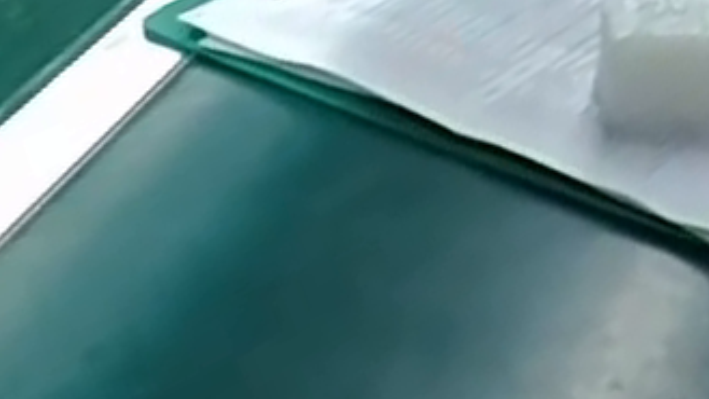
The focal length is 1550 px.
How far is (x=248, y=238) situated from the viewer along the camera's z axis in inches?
21.61

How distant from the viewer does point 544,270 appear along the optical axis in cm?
53.3

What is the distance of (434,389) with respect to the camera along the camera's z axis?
48.9cm

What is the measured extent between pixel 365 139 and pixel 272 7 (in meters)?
0.109

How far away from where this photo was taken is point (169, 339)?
1.658 ft

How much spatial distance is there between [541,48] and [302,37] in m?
0.102

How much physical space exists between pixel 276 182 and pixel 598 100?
0.138 meters

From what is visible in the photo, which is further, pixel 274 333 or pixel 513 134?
pixel 513 134

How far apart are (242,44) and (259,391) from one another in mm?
209

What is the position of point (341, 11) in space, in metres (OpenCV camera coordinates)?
(-0.005, -0.082, 0.681)

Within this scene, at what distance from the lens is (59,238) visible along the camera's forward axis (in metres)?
0.552

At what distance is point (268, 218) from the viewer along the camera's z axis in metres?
0.557

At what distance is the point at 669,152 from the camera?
582mm

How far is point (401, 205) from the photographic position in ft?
1.835

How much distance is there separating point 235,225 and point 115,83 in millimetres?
121

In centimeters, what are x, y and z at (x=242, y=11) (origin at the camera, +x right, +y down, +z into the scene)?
(-4.8, -8.1, 67.7)

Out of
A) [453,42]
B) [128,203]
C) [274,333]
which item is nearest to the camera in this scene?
[274,333]

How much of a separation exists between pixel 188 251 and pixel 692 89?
19.8cm

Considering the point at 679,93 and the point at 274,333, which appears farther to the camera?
the point at 679,93

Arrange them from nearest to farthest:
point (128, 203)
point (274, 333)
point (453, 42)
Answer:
point (274, 333) < point (128, 203) < point (453, 42)

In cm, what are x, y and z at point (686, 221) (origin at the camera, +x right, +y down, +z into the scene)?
(11.9, 0.8, 55.1)

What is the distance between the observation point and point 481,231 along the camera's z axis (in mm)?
548
